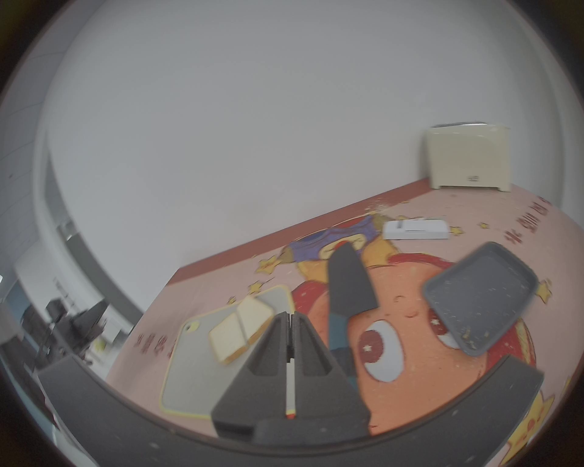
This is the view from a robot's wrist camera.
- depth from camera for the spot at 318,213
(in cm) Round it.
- 46 cm
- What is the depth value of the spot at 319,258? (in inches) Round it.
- 13 in
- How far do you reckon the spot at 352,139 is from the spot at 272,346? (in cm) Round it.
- 44 cm
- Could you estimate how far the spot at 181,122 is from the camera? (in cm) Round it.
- 37 cm
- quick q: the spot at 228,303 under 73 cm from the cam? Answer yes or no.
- yes
